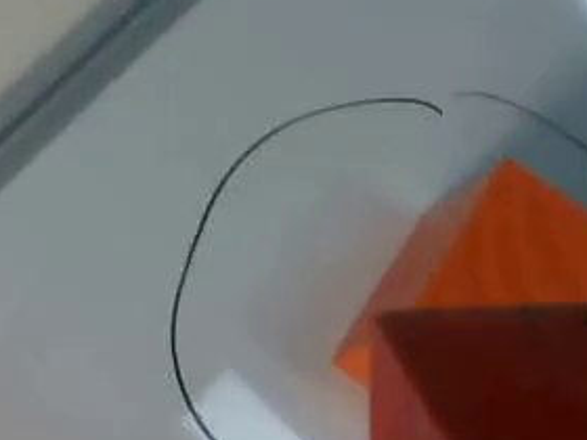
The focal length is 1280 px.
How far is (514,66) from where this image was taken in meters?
0.36

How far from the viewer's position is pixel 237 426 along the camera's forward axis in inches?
12.54

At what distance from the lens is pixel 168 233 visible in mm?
327

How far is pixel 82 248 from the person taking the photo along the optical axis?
32.0 cm

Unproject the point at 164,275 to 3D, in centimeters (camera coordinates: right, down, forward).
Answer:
(-3.3, 1.4, 32.4)

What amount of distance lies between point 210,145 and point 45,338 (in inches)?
2.62

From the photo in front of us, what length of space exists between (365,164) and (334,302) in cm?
3.9

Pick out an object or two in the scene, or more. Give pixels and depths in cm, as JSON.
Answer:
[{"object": "orange cube", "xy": [506, 256], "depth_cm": 28.7}, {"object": "circle", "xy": [191, 306], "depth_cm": 32.3}]

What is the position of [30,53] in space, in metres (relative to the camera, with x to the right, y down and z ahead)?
(-0.069, -0.044, 0.333)

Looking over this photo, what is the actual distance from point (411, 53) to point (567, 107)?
0.05 metres

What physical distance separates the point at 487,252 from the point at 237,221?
0.07 meters

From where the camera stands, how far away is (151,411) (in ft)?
1.03

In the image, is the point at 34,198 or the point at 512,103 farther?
the point at 512,103

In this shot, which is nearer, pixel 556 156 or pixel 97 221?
pixel 97 221

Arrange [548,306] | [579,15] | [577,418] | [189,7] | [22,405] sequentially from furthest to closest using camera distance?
[579,15], [189,7], [22,405], [548,306], [577,418]

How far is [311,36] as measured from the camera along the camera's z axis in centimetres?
35.1

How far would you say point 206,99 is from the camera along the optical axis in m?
0.34

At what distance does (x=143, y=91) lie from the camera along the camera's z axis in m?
0.34
